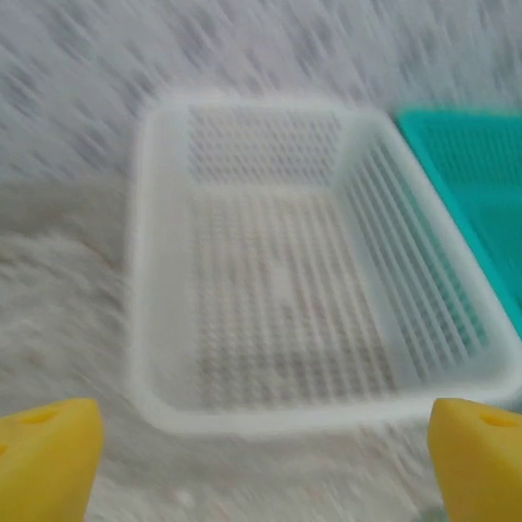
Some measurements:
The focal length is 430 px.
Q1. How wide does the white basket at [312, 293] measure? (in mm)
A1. 266

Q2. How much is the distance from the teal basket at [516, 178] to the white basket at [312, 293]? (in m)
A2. 0.353

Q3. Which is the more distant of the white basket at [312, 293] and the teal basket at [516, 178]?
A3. teal basket

